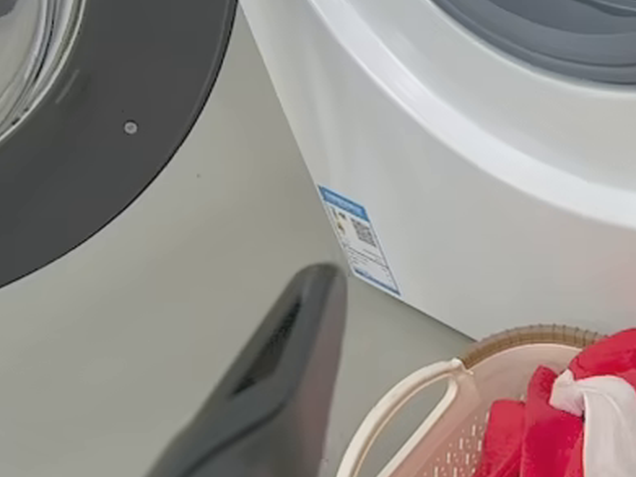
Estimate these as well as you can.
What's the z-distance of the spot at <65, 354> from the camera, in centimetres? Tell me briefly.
About 83.7 cm.
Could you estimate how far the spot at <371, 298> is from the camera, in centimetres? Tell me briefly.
74.3 cm from the camera.
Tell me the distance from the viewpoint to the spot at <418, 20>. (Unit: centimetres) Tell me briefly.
About 46.1 cm from the camera.
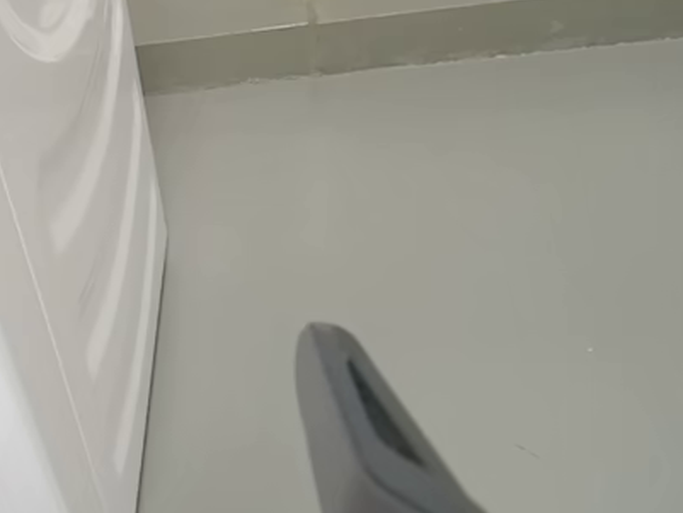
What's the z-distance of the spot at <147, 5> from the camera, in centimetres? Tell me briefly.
About 101.5 cm.
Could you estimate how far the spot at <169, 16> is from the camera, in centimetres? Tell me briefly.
100.0 cm from the camera.
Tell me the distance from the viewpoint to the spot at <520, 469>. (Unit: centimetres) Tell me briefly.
About 61.6 cm from the camera.
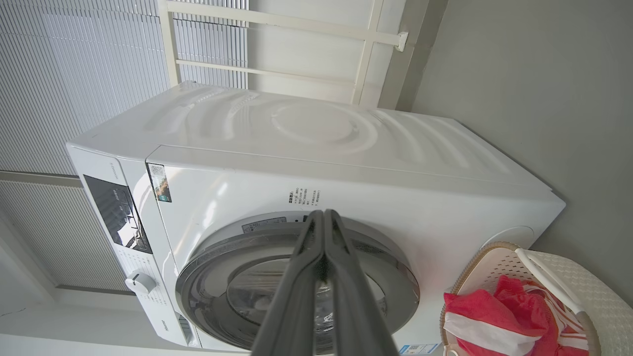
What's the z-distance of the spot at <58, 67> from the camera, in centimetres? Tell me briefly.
About 102.8 cm.
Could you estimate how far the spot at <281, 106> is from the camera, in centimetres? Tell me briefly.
60.8 cm from the camera.
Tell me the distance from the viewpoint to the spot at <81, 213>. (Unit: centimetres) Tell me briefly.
About 140.8 cm from the camera.
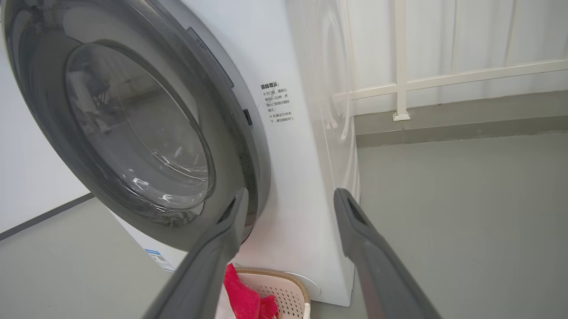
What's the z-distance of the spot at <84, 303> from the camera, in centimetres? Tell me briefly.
About 66.4 cm.
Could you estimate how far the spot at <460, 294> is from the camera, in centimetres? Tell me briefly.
41.9 cm from the camera.
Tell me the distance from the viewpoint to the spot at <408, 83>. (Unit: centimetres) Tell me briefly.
About 89.9 cm from the camera.
